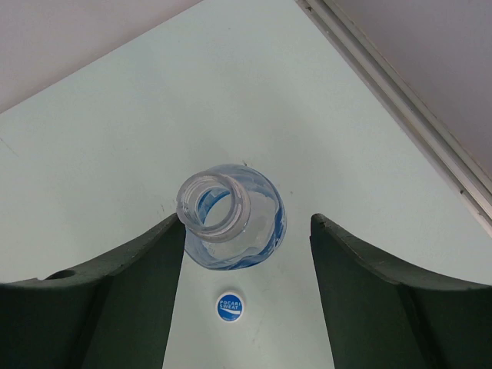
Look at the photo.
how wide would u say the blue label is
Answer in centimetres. 2.5 cm
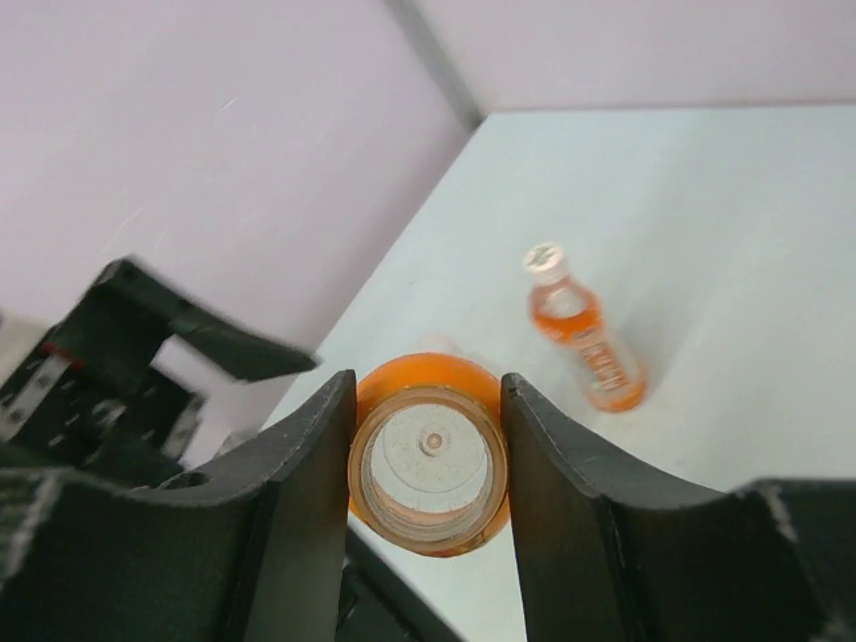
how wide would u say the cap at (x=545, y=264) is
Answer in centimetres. 2.8 cm
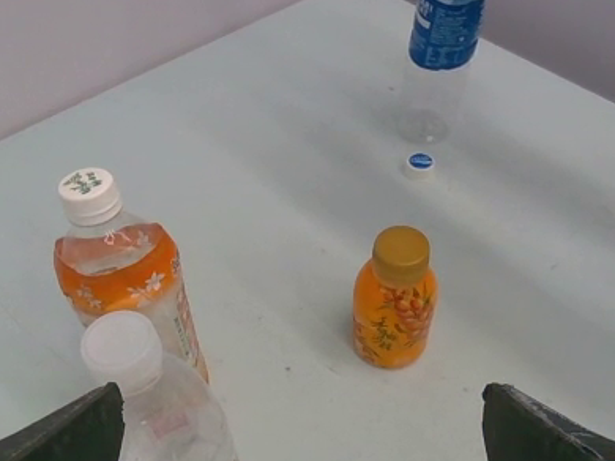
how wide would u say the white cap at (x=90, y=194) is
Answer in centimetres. 2.8 cm
